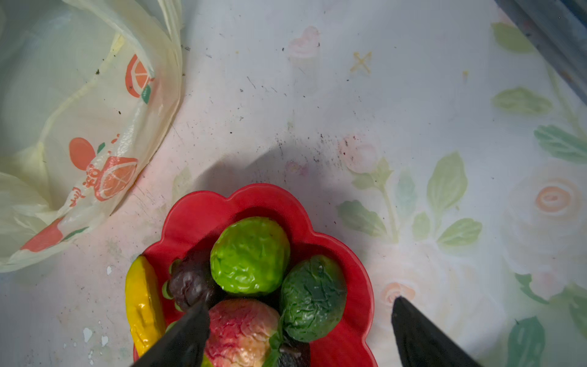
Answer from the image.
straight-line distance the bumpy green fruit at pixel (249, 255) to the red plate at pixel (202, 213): 0.085 m.
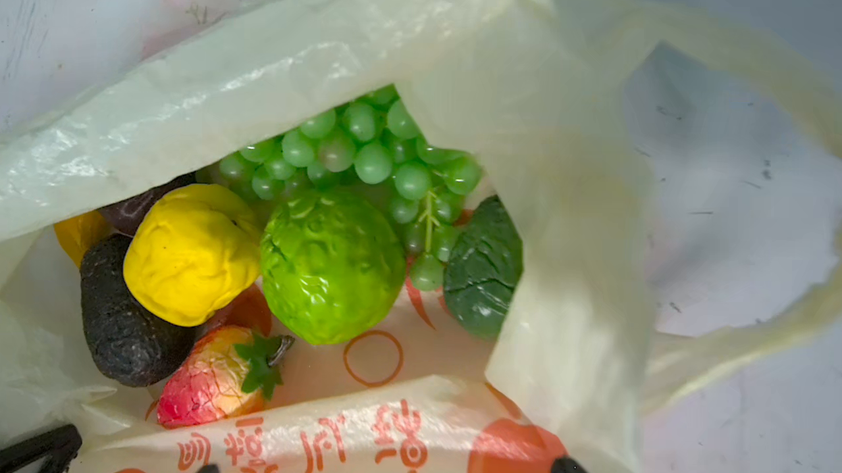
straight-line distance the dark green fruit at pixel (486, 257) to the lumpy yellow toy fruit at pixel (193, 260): 0.144 m.
